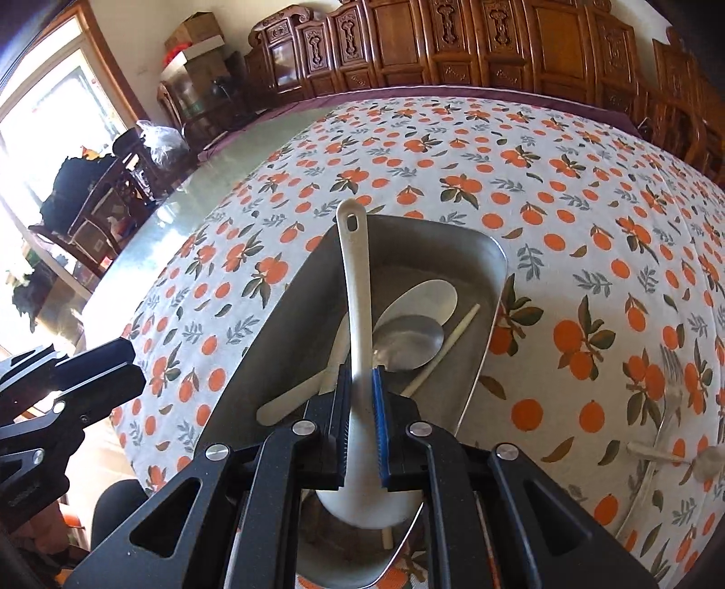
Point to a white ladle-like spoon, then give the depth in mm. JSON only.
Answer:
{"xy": [354, 290], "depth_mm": 140}

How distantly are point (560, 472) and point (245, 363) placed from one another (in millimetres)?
202

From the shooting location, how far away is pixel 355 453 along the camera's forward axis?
0.114 meters

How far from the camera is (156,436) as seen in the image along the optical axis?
0.650ft

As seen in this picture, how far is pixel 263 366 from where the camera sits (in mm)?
165

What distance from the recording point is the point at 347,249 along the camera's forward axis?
5.57 inches

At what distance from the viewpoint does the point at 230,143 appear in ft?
2.265

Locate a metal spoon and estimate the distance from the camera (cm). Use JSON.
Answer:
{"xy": [410, 337], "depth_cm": 17.7}

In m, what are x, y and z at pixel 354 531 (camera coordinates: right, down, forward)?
(-0.004, 0.136, 0.128)

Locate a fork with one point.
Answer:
(670, 398)

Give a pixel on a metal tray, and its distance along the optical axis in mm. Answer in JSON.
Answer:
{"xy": [290, 290], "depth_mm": 172}

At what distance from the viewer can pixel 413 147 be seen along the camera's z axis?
0.341 meters

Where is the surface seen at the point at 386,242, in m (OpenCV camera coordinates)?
(0.018, -0.046, 0.199)

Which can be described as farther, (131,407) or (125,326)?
(125,326)

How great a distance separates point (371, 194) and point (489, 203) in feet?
0.423

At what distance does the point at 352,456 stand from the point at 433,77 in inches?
52.30

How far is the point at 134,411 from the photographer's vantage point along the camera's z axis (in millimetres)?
222

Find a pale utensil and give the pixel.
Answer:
(657, 455)

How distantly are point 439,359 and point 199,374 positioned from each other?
0.688 ft

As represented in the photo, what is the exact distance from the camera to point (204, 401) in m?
0.207

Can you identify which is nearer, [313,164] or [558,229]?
[558,229]

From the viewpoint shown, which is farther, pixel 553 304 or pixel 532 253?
pixel 532 253
